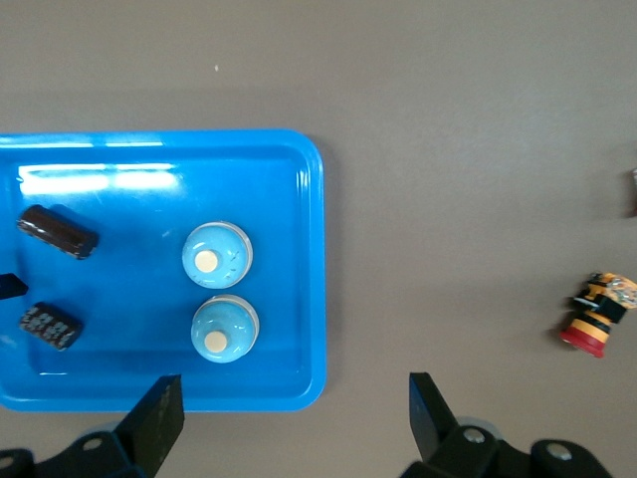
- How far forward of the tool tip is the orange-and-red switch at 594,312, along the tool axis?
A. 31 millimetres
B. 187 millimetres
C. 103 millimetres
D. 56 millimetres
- B.
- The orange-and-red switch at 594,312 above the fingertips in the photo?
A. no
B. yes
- B.
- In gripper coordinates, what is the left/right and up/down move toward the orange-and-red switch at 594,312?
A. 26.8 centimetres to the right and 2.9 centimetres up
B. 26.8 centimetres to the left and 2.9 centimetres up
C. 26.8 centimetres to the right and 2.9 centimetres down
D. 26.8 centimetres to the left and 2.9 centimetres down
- C.
